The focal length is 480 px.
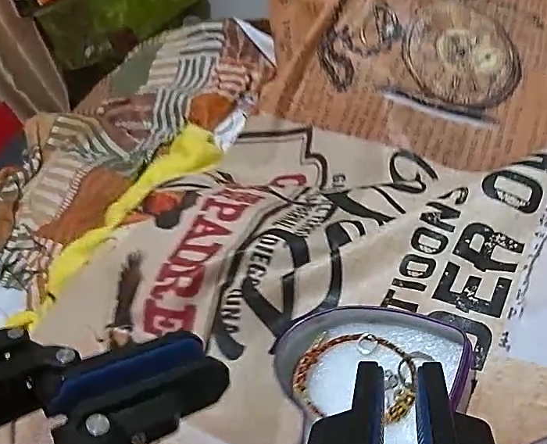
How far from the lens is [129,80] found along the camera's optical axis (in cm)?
104.7

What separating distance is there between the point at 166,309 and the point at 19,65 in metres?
1.628

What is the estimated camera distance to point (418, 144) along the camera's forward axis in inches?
17.02

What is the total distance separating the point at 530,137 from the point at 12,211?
0.829 meters

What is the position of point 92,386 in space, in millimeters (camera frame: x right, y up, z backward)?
(-58, -48, -136)

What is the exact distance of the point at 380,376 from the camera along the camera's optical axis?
10.7 centimetres

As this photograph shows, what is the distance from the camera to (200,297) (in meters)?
0.320

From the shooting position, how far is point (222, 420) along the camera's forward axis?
0.884 ft

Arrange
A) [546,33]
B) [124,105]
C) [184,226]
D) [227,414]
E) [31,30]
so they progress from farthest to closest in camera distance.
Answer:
[31,30] → [124,105] → [546,33] → [184,226] → [227,414]

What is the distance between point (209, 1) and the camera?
1705mm

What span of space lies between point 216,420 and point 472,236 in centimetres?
19.3

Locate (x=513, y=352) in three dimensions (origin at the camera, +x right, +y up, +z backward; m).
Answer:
(0.126, -0.070, -0.227)

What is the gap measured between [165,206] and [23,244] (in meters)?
0.486

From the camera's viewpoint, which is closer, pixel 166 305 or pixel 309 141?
pixel 166 305

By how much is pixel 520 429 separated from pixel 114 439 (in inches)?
7.17

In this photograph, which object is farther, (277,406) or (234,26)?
(234,26)

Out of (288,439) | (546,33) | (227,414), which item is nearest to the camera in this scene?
(288,439)

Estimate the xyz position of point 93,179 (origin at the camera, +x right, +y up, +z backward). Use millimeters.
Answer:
(-313, 75, -790)

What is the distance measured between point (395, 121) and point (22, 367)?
38.9 centimetres

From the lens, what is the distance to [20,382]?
136mm

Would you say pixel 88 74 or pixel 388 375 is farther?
pixel 88 74

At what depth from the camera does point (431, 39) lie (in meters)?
0.460

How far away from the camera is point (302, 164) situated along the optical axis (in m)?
0.485
